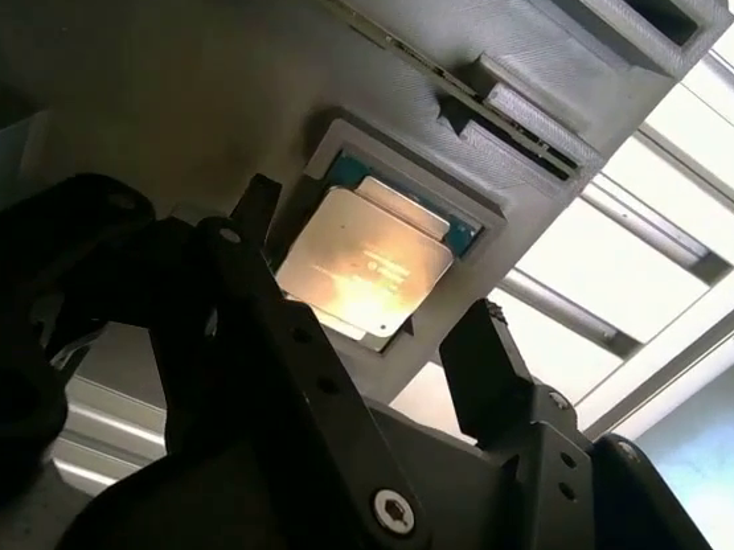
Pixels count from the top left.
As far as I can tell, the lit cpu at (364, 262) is 15cm from the camera.
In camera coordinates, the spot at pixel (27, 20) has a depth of 13cm.
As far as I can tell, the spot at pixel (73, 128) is 14cm from the camera.
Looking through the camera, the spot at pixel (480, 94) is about 12cm away.
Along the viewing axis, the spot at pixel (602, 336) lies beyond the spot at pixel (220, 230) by 9cm.
